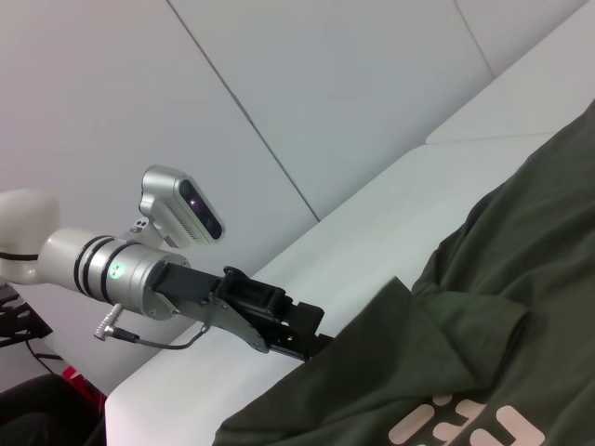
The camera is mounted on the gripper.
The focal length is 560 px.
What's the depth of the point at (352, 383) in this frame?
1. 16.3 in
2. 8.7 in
1
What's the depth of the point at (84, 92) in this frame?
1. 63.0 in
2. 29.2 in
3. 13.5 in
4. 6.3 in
2
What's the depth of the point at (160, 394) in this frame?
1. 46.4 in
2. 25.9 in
2
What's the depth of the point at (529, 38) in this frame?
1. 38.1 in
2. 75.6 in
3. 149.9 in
1
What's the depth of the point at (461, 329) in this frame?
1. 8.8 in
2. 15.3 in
2
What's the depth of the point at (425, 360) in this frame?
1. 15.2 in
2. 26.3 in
1
